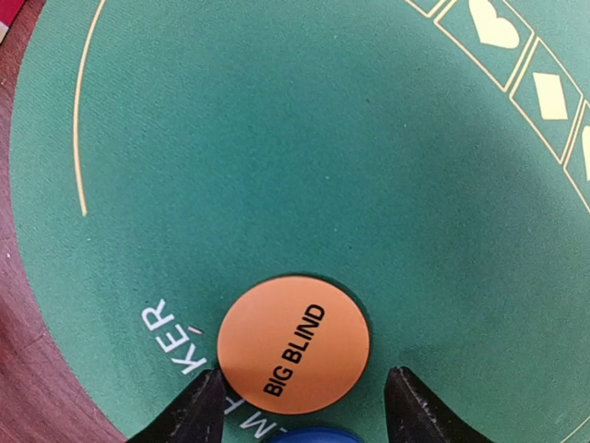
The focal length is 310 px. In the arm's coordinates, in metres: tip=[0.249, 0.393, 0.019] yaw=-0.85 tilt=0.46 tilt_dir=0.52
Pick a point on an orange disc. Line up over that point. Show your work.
Orange disc: at (293, 341)
Where the gripper would land: (304, 385)
Gap right in the image ~ -0.004 m
Gap up in the image ~ 0.017 m
Image right, in the arm's axes = (cos(yaw), sin(yaw)) = (cos(-0.85), sin(-0.85)) = (0.660, -0.751)
Image up, in the arm's axes = (-sin(yaw), cos(yaw)) = (0.751, 0.660)
Move = gap right * image right + gap up * image up = -0.004 * (0.660, -0.751) + 0.017 * (0.751, 0.660) = (0.010, 0.014) m
Target = tip + move = (0.249, 0.393) + (0.010, 0.014) = (0.259, 0.407) m
Length of the move = sqrt(0.010**2 + 0.014**2) = 0.017 m
Lined up to begin with (within 0.02 m)? 0.017 < 0.02, so yes
